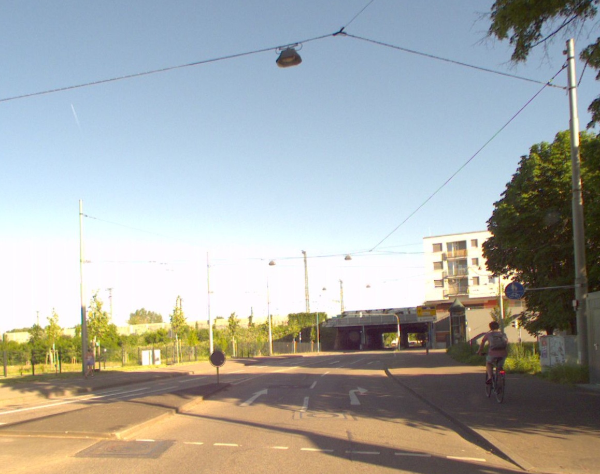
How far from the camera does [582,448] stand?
22.5 feet

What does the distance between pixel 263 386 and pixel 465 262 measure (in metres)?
67.0

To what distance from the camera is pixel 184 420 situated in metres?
9.93

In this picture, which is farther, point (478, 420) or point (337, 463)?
point (478, 420)

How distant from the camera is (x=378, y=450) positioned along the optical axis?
6.91 meters

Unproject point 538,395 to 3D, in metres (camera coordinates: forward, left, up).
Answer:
(12.55, -5.88, -3.90)

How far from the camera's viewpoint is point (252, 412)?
11.1 m

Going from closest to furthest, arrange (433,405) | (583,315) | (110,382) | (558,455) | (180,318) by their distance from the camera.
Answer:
(558,455), (433,405), (583,315), (110,382), (180,318)

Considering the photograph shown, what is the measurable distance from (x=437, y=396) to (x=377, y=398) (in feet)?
5.25

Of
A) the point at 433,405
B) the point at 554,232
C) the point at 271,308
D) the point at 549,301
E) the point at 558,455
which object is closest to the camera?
the point at 558,455

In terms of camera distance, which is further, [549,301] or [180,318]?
[180,318]

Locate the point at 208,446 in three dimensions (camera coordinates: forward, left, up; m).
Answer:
(7.09, 1.39, -3.10)

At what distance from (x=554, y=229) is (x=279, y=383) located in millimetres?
20152

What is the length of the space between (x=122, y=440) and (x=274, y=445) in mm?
2676

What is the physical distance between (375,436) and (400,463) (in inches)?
75.9

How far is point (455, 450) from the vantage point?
6994mm

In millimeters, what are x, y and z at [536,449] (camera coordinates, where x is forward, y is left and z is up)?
(6877, -3280, -2915)

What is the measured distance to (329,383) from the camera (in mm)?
19950

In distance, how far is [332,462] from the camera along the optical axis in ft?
20.2

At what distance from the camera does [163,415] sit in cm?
1044

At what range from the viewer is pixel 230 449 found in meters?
6.95

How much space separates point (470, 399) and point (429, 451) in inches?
237

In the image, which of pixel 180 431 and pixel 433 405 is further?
pixel 433 405
